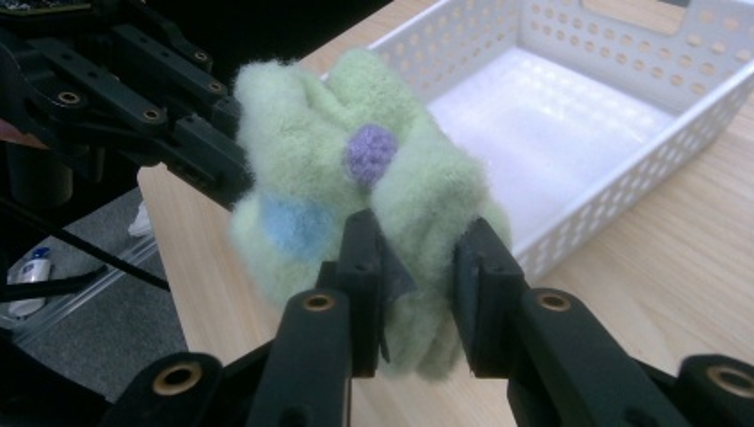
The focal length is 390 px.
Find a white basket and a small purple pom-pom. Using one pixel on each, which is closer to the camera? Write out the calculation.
White basket: at (582, 98), depth ≈ 31.8 cm
Small purple pom-pom: at (372, 145), depth ≈ 9.5 cm
Depths: 9.5 < 31.8
Closer: small purple pom-pom
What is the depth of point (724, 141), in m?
0.263
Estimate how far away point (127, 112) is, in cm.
12.6
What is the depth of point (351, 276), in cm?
6.5
